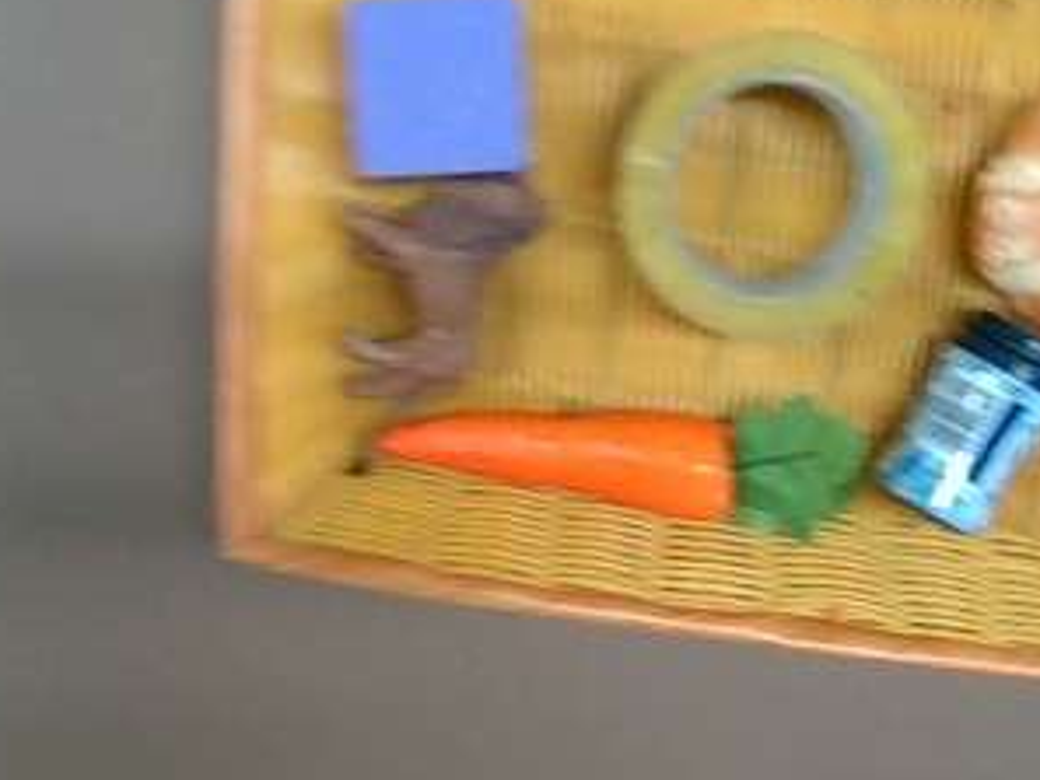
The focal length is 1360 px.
If the picture were flipped upside down, would the tape be below the purple cube at pixel (435, 57)?
[A] no
[B] yes
A
After setting the jaws for the purple cube at pixel (435, 57) and then reaching for the tape, is the jaw gap too narrow or too wide?
[A] too narrow
[B] too wide
A
If the purple cube at pixel (435, 57) and the tape were moved into a crowded drawer, which would need the larger clear patch, the tape or the purple cube at pixel (435, 57)?
[A] the purple cube
[B] the tape
B
If you were moving the tape instead, would you move it right or left, as the camera sees it, to put it dead centre?
[A] right
[B] left
B
Seen from the reverse side of a transparent slide of this photo, which side of the purple cube at pixel (435, 57) is the tape on: left or right?
[A] left
[B] right
A
